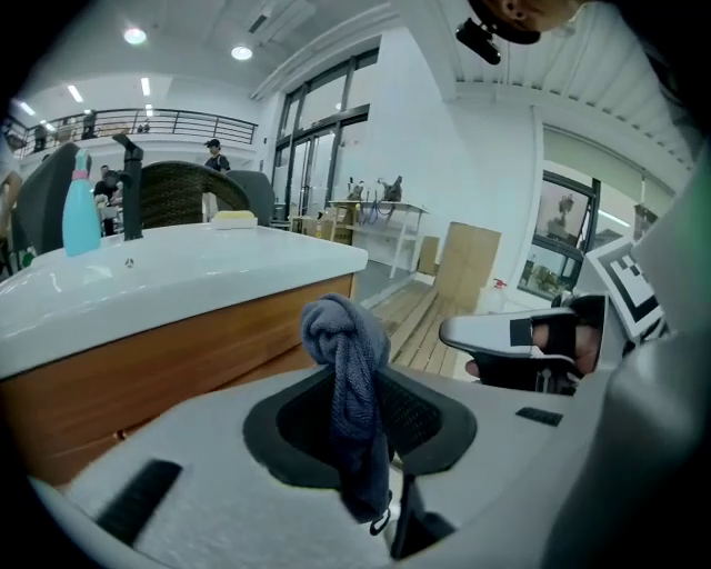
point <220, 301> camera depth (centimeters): 9.5
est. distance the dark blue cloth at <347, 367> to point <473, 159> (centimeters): 246.6
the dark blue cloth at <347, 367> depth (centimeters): 9.6
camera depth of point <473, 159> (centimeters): 147.0
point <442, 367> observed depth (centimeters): 88.3
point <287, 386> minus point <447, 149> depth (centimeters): -153.5
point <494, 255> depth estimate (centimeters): 159.9
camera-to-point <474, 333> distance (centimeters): 11.2
